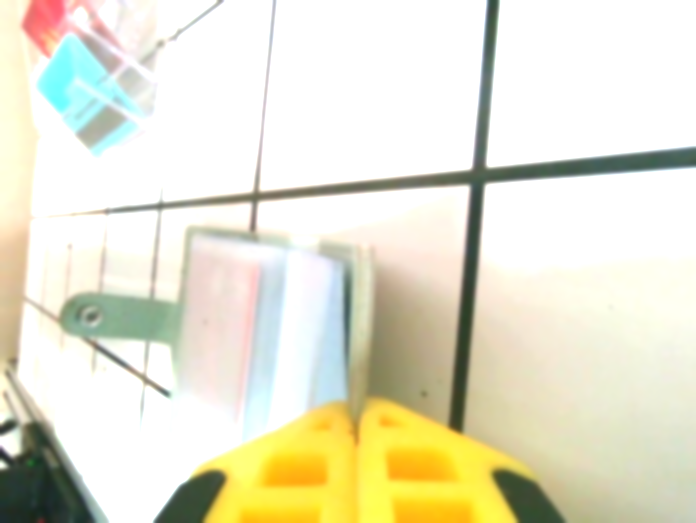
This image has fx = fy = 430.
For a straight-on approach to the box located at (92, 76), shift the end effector 14.1 centimetres to the left and 6.1 centimetres up.
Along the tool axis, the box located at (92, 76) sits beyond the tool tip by 18.4 centimetres.
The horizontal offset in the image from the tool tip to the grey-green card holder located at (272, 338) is 2.5 centimetres to the left.
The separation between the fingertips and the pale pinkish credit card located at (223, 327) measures 7.5 centimetres.
